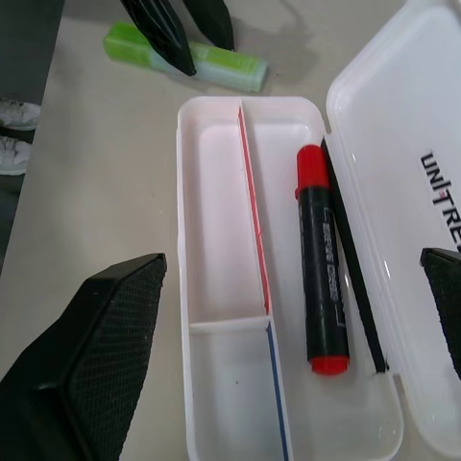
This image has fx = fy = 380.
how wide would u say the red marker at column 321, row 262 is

My estimate is 2 centimeters.

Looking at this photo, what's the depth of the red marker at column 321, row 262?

About 19 centimeters.

